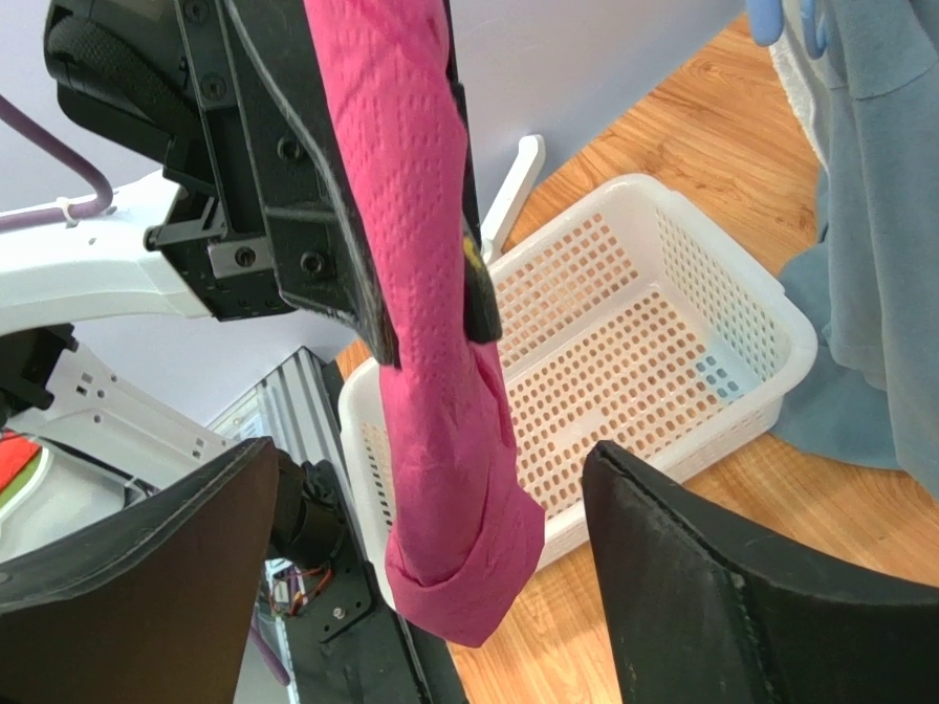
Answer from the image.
Give the straight-line distance between the teal cloth seen at column 932, row 236 and the tool tip. Tell me briefly.
=> About 8.4in.
